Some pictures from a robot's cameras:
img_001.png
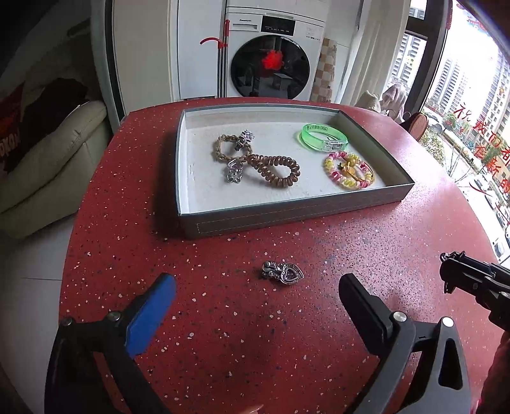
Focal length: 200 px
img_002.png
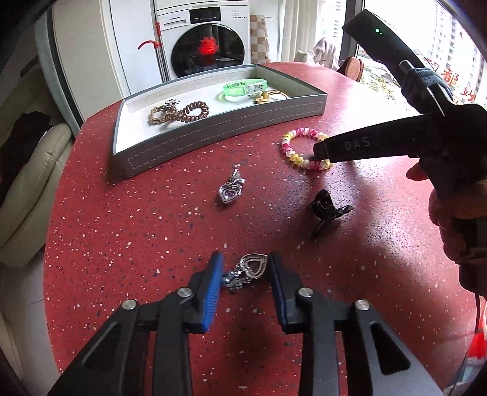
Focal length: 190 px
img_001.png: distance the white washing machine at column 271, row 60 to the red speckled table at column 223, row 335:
1.282m
